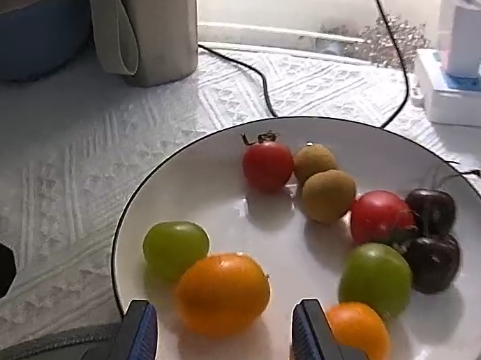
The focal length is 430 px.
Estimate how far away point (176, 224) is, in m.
0.18
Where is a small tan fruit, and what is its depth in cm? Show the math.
Location: (328, 193)
Edge pixels: (315, 220), (340, 170)
Span in the image = sqrt((340 - 315)**2 + (220 - 170)**2) = 56 px
Actual span ~ 2.8 cm
Distance from the camera = focal length * actual span / span in the image = 430 * 2.8 / 56 = 21.5 cm
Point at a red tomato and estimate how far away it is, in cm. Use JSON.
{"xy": [378, 212], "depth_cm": 18.6}
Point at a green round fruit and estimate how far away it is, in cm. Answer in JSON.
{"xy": [375, 275], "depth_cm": 15.8}
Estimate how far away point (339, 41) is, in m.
1.64
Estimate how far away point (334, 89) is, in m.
0.32
